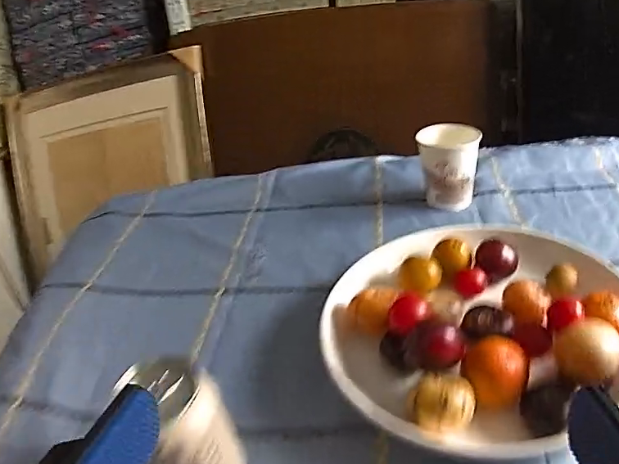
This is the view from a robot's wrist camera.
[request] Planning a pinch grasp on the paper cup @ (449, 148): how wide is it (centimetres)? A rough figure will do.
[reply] 6
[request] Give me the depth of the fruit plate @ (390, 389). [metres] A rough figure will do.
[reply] 0.35
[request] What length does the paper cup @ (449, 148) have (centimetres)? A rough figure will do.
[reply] 10
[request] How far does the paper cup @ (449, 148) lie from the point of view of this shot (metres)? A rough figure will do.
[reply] 0.53
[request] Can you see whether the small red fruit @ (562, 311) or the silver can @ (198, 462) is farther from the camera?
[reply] small red fruit
